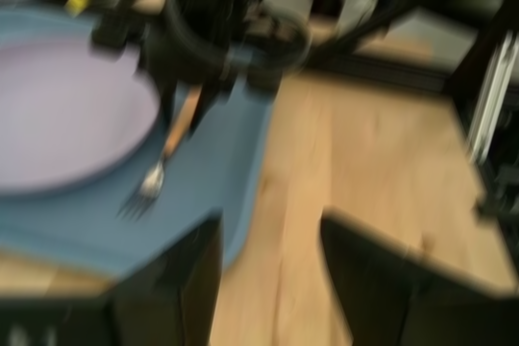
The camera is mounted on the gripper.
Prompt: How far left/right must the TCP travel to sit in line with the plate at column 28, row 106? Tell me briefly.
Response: Maybe 25.9 centimetres left.

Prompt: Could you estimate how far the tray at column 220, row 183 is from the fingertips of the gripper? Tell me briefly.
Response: Roughly 22.0 centimetres.

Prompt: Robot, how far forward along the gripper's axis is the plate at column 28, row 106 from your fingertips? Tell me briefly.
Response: Close to 26.6 centimetres.

